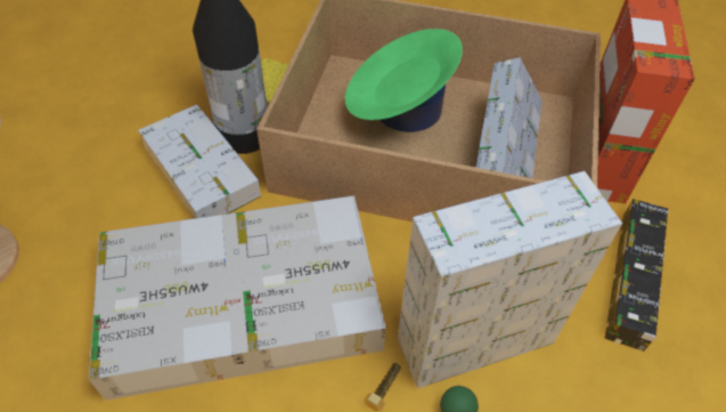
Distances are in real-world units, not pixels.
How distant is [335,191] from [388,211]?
0.073 metres

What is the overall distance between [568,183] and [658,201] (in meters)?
0.362

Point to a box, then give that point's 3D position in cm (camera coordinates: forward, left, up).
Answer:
(511, 121), at (78.9, -18.5, 10.5)

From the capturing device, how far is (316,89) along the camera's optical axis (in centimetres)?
97.6

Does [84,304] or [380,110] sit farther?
[380,110]

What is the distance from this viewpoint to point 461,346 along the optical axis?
0.635 metres

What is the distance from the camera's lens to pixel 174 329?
2.188 feet

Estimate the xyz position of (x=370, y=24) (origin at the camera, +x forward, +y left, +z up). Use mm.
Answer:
(962, -12, 275)

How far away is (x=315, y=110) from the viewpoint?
94.8cm

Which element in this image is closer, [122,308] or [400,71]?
[122,308]

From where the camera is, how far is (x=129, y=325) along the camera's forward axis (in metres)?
0.669

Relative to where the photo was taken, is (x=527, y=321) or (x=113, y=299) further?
(x=113, y=299)

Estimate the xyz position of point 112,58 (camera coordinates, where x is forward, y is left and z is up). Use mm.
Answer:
(1017, 400, 235)

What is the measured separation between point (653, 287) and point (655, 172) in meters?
0.225

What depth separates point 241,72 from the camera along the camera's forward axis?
2.576 ft

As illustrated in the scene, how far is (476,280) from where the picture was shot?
0.531 metres

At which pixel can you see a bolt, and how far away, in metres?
[383,388], 0.674 metres

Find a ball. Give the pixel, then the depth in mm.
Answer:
(459,405), 639 mm

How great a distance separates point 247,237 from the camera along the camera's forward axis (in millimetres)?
739

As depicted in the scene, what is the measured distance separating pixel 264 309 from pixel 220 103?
11.53 inches
